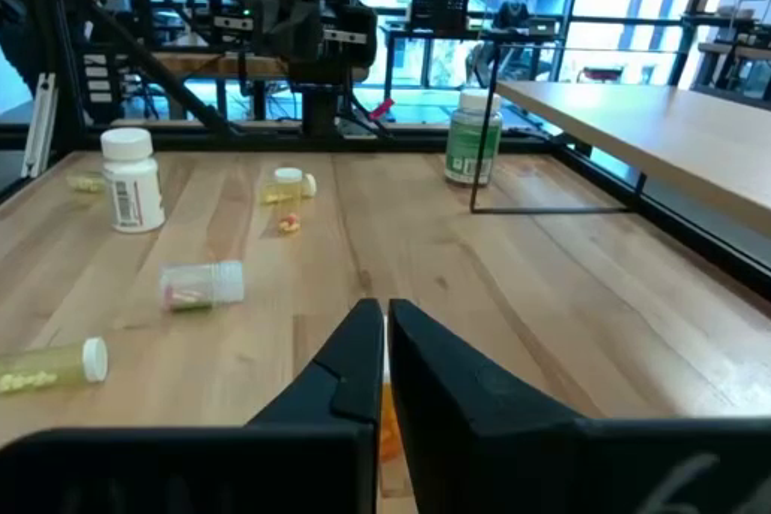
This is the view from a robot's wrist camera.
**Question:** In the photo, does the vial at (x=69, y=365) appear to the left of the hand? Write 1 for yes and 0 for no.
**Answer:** 1

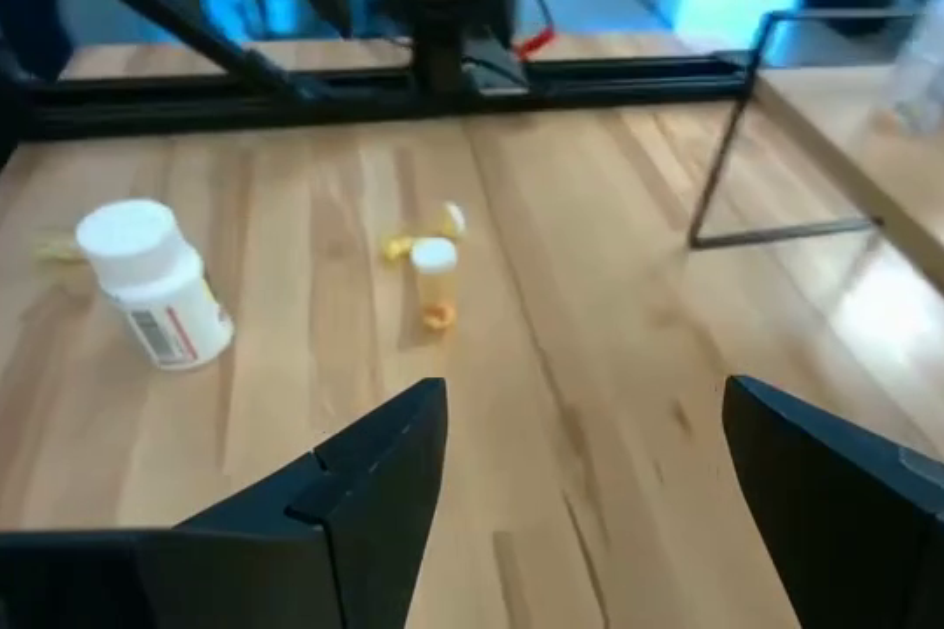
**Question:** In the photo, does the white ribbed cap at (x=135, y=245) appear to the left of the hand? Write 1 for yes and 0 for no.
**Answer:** 1

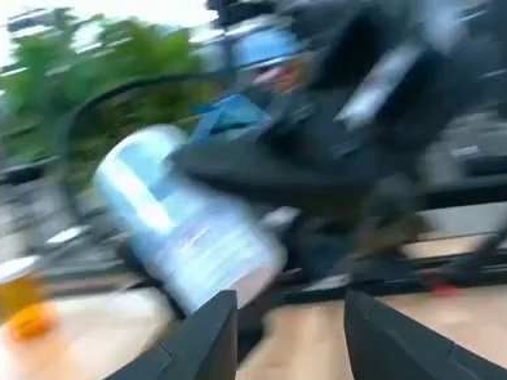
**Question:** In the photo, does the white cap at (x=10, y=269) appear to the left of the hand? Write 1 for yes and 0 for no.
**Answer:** 1

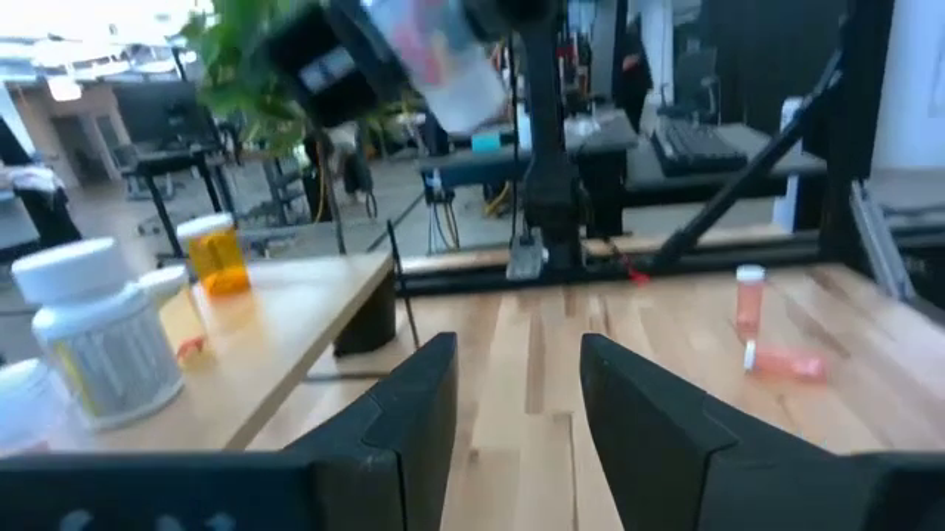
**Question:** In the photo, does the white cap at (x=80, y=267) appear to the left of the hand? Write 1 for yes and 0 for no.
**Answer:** 1

